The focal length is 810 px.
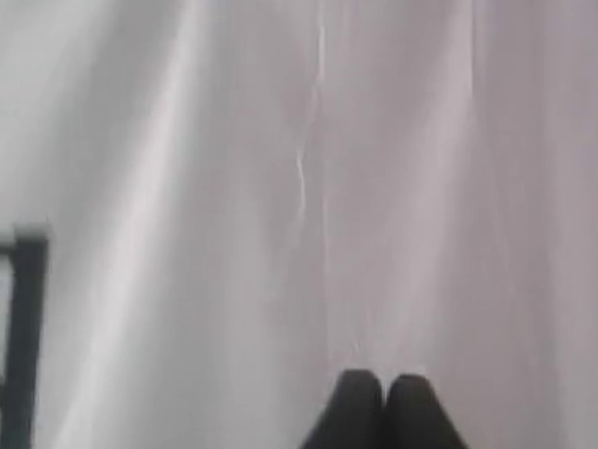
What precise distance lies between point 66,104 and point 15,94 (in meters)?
0.036

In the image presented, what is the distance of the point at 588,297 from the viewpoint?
59.0cm

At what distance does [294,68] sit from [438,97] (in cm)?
11.2

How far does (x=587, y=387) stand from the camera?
1.905 ft

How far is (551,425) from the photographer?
1.895ft

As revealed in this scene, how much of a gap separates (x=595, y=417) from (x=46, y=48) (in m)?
0.482

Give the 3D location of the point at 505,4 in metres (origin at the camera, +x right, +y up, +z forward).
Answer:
(0.163, 0.174, 0.624)

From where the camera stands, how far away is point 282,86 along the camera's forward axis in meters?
0.610

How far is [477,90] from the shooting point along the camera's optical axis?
611mm

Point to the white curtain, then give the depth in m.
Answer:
(354, 100), 0.612 m

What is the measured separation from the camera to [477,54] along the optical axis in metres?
0.615

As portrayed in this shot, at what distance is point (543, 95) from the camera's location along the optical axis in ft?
2.013

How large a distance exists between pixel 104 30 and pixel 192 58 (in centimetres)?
6.7

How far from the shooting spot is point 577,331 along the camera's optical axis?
1.924 feet

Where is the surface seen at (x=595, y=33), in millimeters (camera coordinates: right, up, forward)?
(234, 151, 618)
